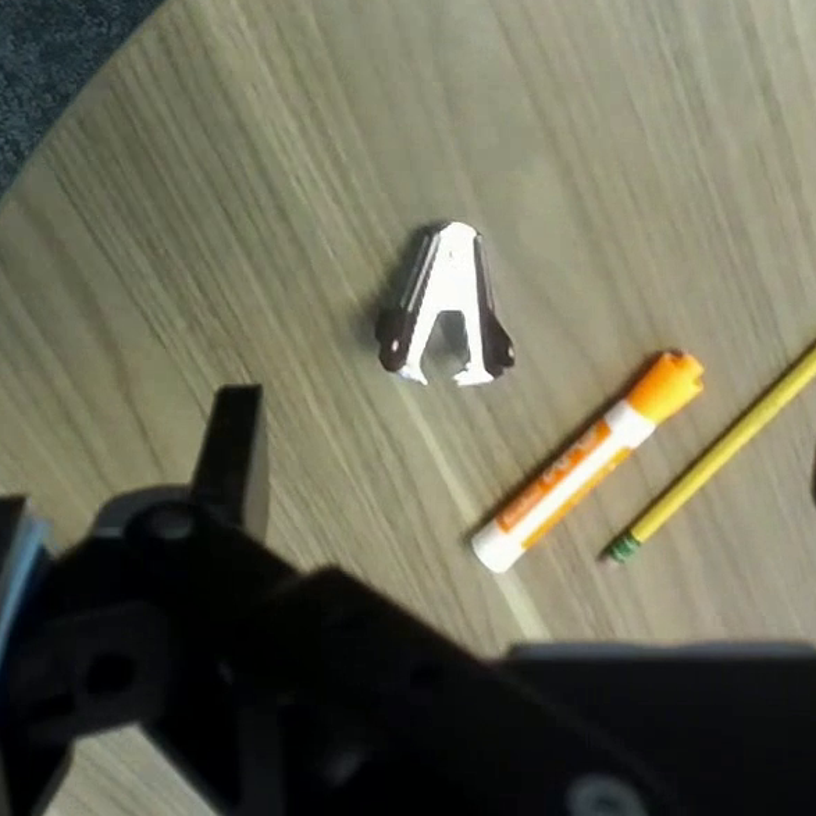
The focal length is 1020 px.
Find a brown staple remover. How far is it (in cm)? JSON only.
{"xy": [453, 281], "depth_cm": 37.1}
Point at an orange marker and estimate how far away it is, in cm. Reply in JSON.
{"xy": [588, 460], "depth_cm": 41.1}
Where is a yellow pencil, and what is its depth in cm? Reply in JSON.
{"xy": [776, 399], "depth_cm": 40.7}
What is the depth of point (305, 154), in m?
0.354
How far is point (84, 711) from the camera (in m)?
0.114
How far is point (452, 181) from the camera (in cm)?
36.0
